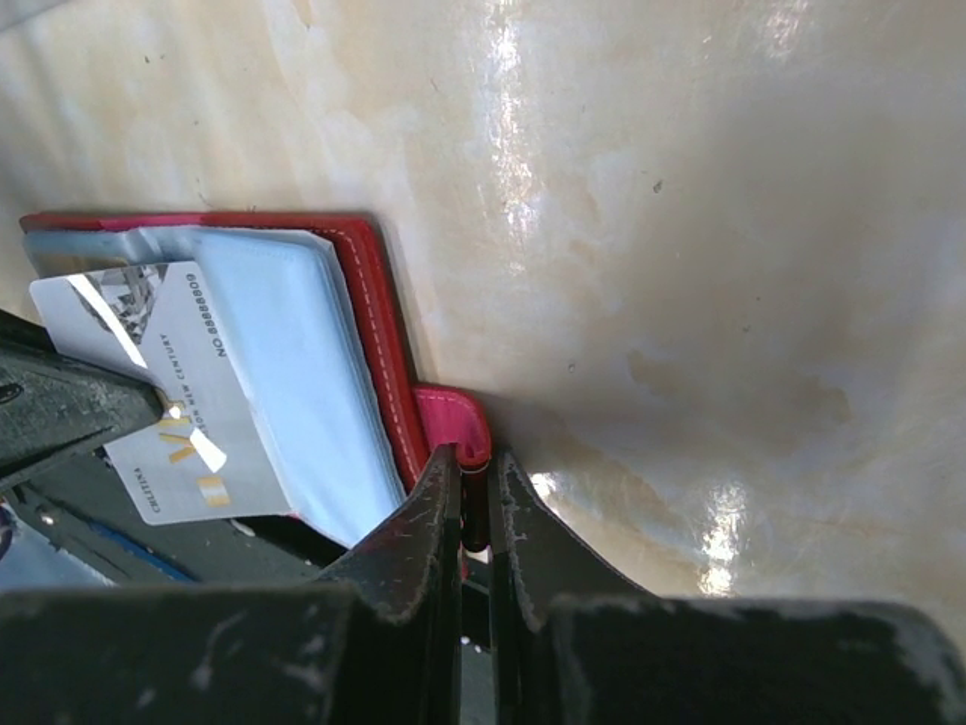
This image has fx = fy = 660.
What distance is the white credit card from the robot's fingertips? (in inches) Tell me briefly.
4.2 in in a straight line.
